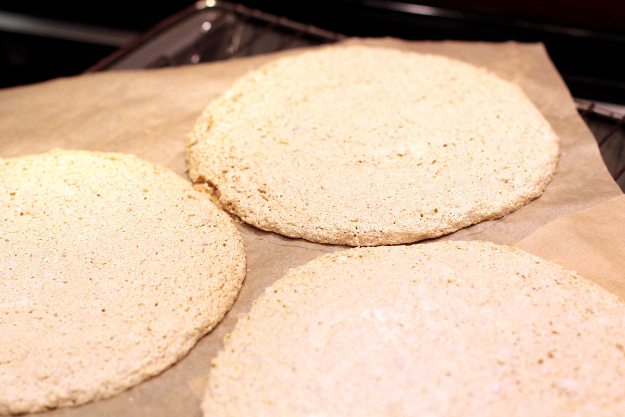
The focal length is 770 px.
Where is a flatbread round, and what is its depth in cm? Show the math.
Position in the image: (372, 146)
Endpoints: (190, 146), (557, 146)
Size in the image = 557 - 190 = 367 px
True size ≈ 19.5 cm
Depth = focal length * true size / size in the image = 770 * 19.5 / 367 = 40.9 cm
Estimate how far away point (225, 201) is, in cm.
40.1
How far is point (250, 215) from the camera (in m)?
0.393
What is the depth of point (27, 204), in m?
0.387
